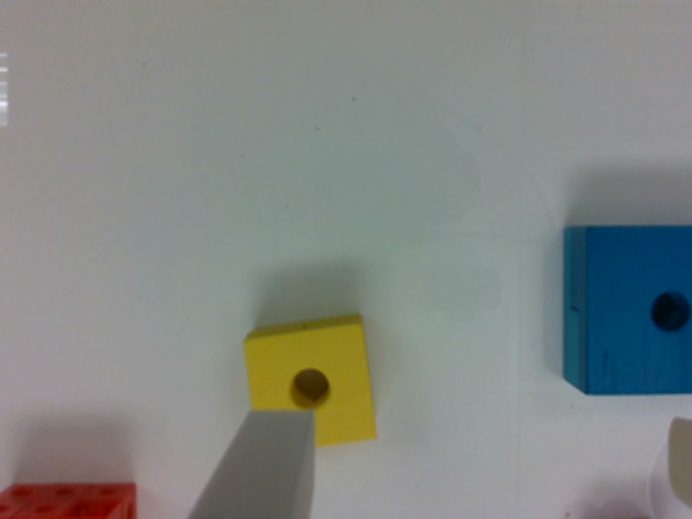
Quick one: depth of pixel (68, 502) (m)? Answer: Around 0.273 m.
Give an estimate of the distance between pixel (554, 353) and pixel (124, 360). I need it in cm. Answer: My estimate is 18.7 cm.
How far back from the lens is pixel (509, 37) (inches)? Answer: 11.3 in or so.
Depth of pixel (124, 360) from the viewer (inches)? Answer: It's about 11.4 in away.
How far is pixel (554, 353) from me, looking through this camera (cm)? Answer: Close to 29.0 cm.
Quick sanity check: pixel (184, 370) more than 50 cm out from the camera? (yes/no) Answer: No
